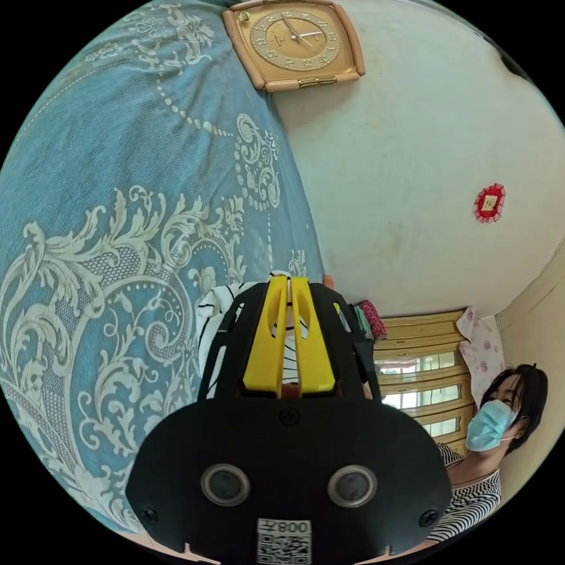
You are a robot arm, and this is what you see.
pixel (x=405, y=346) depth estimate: 181.0 centimetres
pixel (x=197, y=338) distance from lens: 21.8 centimetres
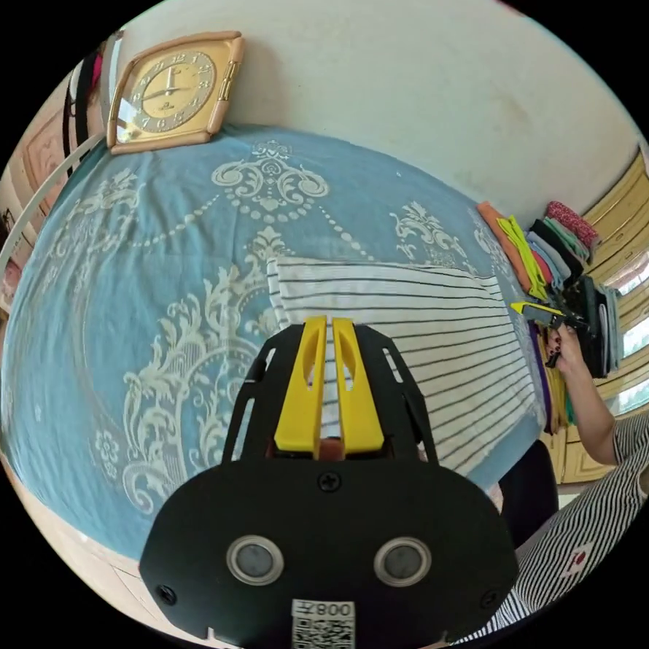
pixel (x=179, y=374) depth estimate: 23.0 centimetres
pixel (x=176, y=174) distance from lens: 34.6 centimetres
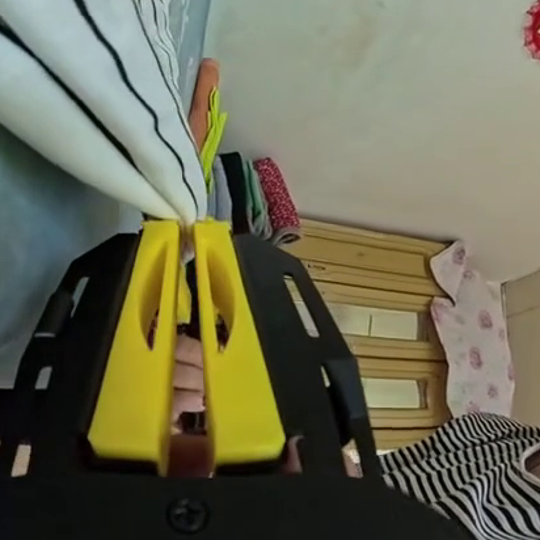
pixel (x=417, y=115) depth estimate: 156.8 centimetres
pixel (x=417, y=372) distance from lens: 239.9 centimetres
